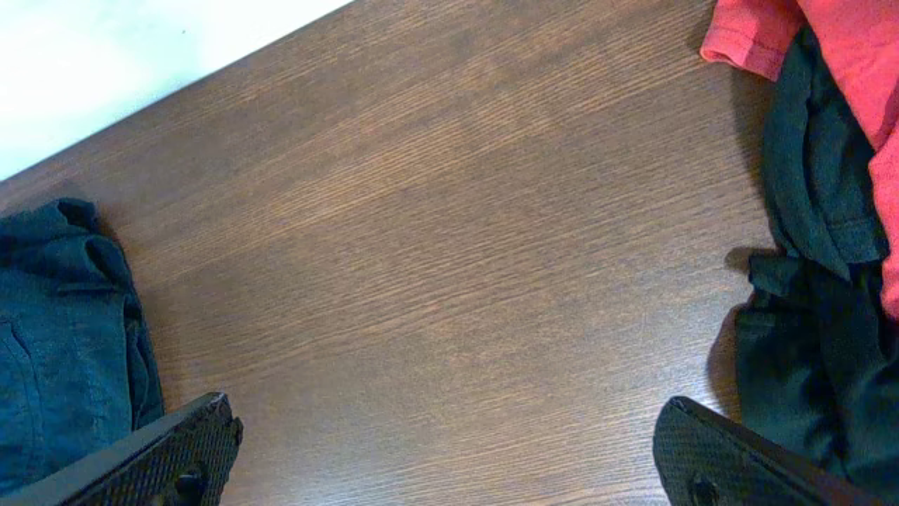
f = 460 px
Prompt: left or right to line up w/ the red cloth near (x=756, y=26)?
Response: Right

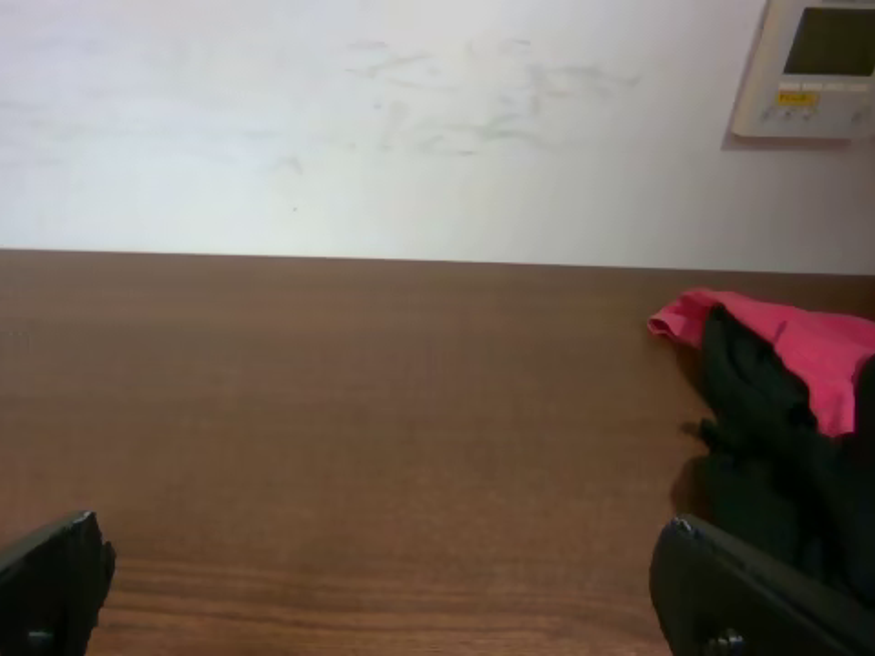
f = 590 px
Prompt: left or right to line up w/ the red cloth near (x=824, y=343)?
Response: Right

